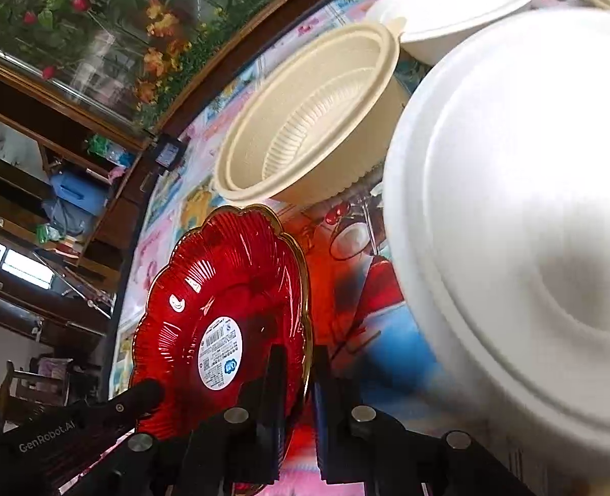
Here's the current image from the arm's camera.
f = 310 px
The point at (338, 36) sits 18.5 cm from the camera.
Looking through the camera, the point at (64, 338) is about 288.1 cm away.
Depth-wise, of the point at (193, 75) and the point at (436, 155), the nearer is the point at (436, 155).
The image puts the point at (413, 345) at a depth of 11.7 cm.
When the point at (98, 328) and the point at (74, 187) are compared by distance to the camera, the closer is the point at (74, 187).
